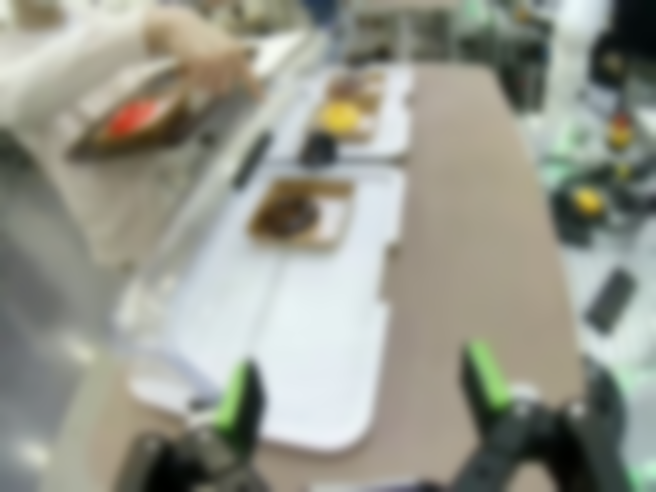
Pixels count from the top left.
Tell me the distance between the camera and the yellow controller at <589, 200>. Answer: 669 millimeters
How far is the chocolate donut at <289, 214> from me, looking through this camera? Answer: 561 millimeters
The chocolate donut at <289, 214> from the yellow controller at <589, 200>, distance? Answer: 646 millimeters
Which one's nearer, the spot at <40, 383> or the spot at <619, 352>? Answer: The spot at <619, 352>
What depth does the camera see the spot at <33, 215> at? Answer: 2460 millimeters
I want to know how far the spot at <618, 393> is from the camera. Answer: 401 millimeters
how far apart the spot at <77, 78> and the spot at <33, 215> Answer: 3075 millimeters
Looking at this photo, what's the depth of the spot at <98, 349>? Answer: 1463 millimeters
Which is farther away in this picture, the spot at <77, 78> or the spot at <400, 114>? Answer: The spot at <400, 114>
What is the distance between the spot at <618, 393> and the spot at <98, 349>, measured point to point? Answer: 1851 millimeters
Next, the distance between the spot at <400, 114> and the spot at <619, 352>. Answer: 643 millimeters
